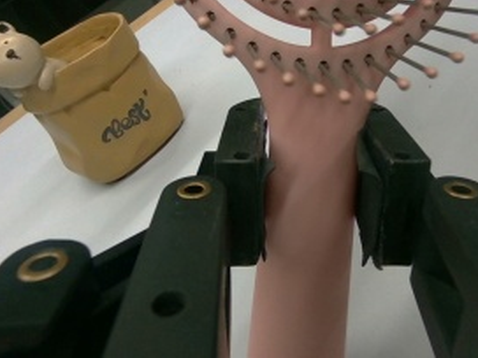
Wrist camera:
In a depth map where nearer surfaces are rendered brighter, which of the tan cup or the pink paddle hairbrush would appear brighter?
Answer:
The pink paddle hairbrush.
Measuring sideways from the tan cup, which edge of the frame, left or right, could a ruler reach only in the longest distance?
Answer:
Right.
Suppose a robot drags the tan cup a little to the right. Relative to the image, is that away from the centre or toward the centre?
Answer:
Toward the centre.
